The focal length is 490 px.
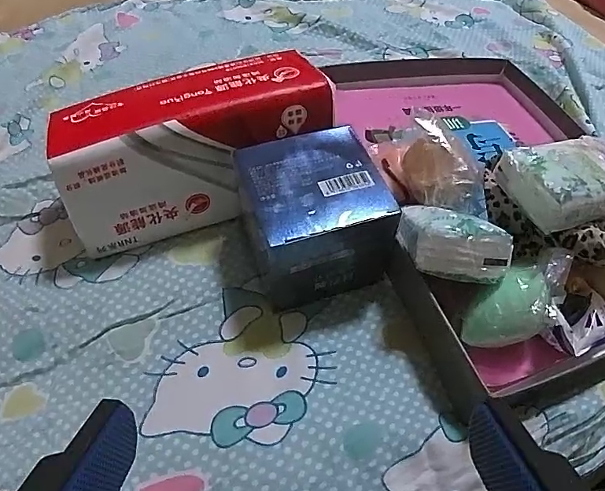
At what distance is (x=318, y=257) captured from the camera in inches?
10.10

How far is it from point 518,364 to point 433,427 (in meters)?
0.065

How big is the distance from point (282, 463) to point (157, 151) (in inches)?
7.21

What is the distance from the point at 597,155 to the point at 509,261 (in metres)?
0.105

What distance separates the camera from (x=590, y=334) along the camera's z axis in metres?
0.240

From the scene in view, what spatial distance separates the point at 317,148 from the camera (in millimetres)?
277

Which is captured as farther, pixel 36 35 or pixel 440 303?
pixel 36 35

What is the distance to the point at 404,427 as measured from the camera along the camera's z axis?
9.15 inches

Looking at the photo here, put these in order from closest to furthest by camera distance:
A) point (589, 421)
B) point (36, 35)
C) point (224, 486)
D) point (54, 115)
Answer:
point (224, 486)
point (589, 421)
point (54, 115)
point (36, 35)

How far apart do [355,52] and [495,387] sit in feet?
1.274

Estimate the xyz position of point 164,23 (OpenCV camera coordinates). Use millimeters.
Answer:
(-166, -271, 527)

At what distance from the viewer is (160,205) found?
0.292 meters

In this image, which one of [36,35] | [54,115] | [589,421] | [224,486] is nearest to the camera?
[224,486]

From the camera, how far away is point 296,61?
30.6 centimetres

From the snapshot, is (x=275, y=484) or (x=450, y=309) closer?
(x=275, y=484)

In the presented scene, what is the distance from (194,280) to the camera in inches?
11.53

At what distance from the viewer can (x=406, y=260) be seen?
10.55 inches

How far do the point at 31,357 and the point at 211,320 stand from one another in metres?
0.113

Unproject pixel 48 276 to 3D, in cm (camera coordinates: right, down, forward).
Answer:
(-16.8, 1.9, 28.8)

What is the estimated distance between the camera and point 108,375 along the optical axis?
24.8cm

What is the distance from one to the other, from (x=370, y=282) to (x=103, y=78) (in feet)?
1.157

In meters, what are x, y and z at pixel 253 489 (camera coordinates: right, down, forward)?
(-0.024, 0.117, 0.210)

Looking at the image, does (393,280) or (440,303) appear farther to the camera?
(393,280)
